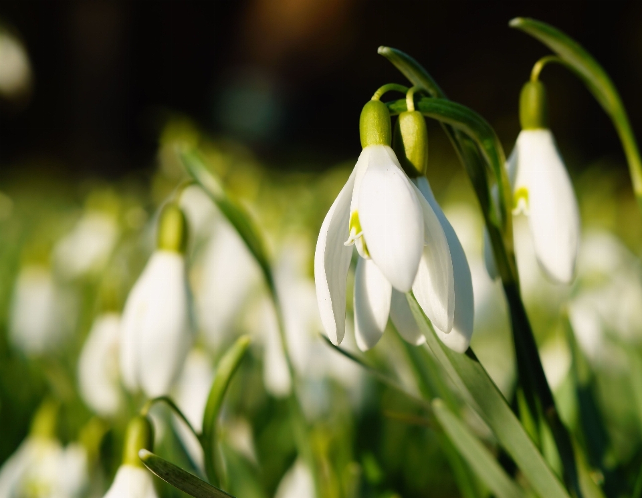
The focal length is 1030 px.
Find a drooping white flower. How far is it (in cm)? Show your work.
Pixel: (158, 315)
Edges: (146, 394), (175, 205)
Size in pixels = sqrt((175 - 146)^2 + (394 - 205)^2) = 191 px
Actual size ≈ 3.0 cm
Depth = focal length * actual size / size in pixels = 1030 * 3.0 / 191 = 16.2 cm
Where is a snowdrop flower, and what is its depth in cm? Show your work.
Pixel: (382, 246)
Edges: (374, 100), (378, 339)
Size in pixels = sqrt((378 - 374)^2 + (339 - 100)^2) = 239 px
Actual size ≈ 2.7 cm
Depth = focal length * actual size / size in pixels = 1030 * 2.7 / 239 = 11.6 cm
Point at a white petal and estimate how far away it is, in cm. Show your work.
Pixel: (459, 281)
Edges: (423, 177), (467, 348)
Size in pixels = sqrt((467 - 423)^2 + (348 - 177)^2) = 177 px
Actual size ≈ 2.1 cm
Depth = focal length * actual size / size in pixels = 1030 * 2.1 / 177 = 12.2 cm
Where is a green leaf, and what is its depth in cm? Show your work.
Pixel: (217, 404)
Edges: (207, 477), (242, 335)
Size in pixels = sqrt((242 - 207)^2 + (477 - 335)^2) = 146 px
Actual size ≈ 2.0 cm
Depth = focal length * actual size / size in pixels = 1030 * 2.0 / 146 = 14.1 cm
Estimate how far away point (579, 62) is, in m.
0.154
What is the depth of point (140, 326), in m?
0.158
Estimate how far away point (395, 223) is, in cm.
11.2
